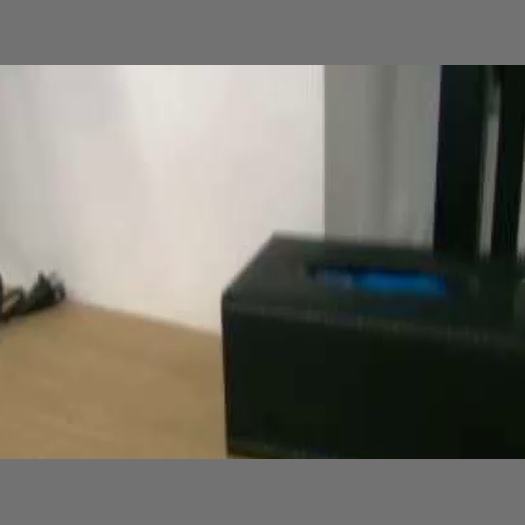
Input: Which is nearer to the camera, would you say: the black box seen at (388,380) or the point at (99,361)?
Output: the black box seen at (388,380)
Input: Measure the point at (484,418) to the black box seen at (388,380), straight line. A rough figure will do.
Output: about 57 millimetres
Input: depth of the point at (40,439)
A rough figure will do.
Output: about 459 millimetres
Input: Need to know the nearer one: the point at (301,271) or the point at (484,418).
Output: the point at (484,418)
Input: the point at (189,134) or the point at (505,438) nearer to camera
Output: the point at (505,438)
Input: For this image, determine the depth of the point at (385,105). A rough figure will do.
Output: about 628 millimetres
